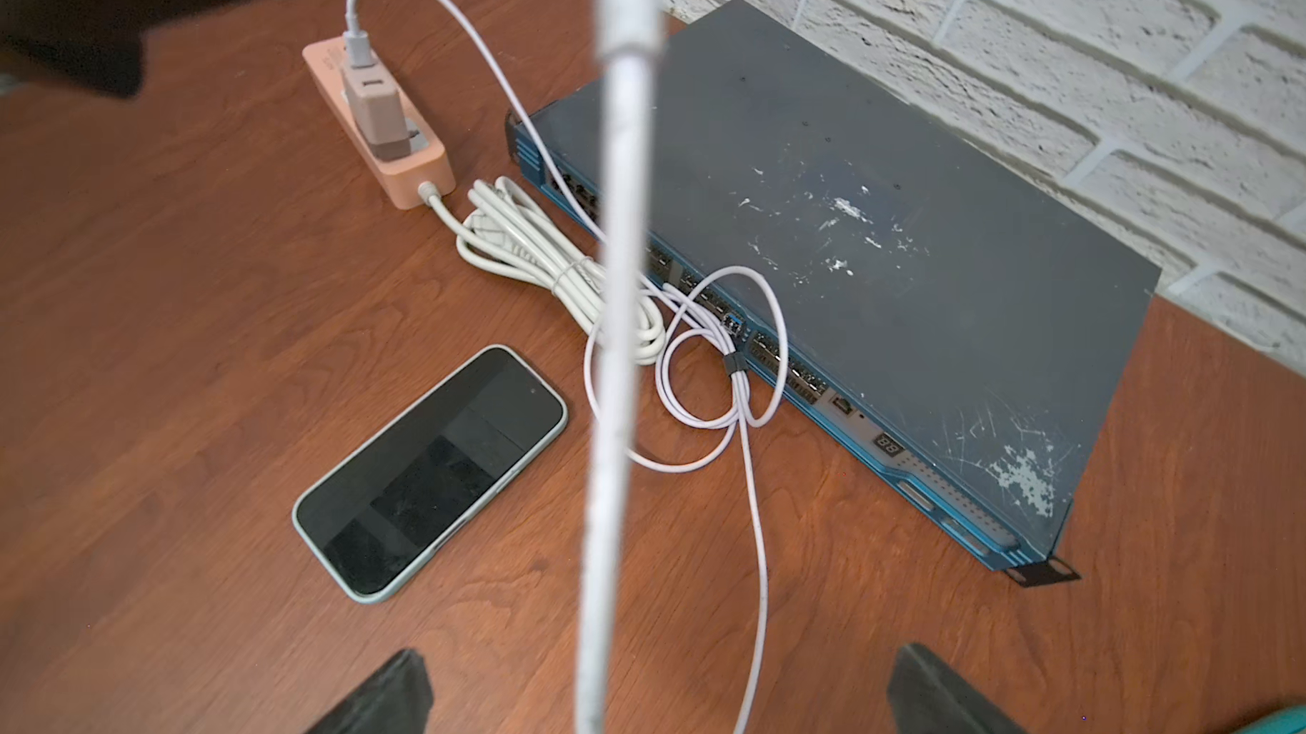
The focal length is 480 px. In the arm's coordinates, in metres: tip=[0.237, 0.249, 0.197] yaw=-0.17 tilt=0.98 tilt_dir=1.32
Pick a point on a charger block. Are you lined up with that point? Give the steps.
Charger block: pixel (374, 103)
Spot straight below the gripper: (624, 689)
Gap right in the image ≈ -0.181 m
Gap up in the image ≈ 0.308 m
Image right, in the arm's axes = (cos(yaw), sin(yaw)) = (cos(-0.17), sin(-0.17)) = (0.986, -0.169)
Image up, in the arm's axes = (-sin(yaw), cos(yaw)) = (0.169, 0.986)
Move = gap right * image right + gap up * image up = -0.181 * (0.986, -0.169) + 0.308 * (0.169, 0.986) = (-0.126, 0.334) m
Goal = tip + move = (0.237, 0.249) + (-0.126, 0.334) = (0.111, 0.583) m
Distance to move = sqrt((-0.126)^2 + 0.334^2) = 0.357 m
Lined up (within 0.02 m)? 0.357 >= 0.02, so no
